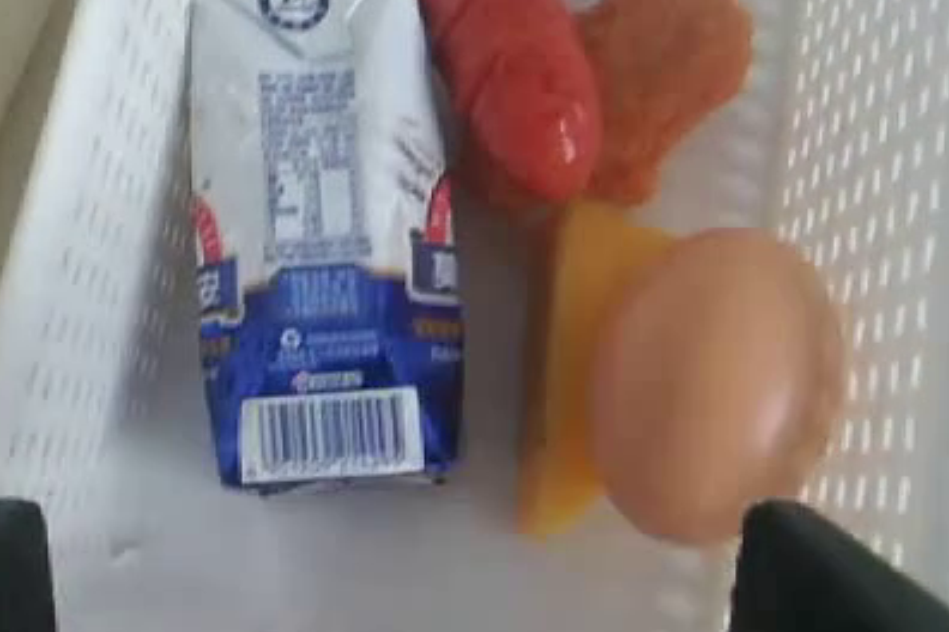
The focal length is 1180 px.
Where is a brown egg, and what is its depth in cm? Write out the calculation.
Pixel: (720, 357)
Opposite edges: (717, 231), (717, 539)
Apparent size = 539 - 231 = 308 px
Actual size ≈ 5.2 cm
Depth = focal length · actual size / apparent size = 1180 · 5.2 / 308 = 19.9 cm
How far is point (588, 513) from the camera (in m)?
0.25
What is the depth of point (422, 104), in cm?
22.9
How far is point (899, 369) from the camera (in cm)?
19.3
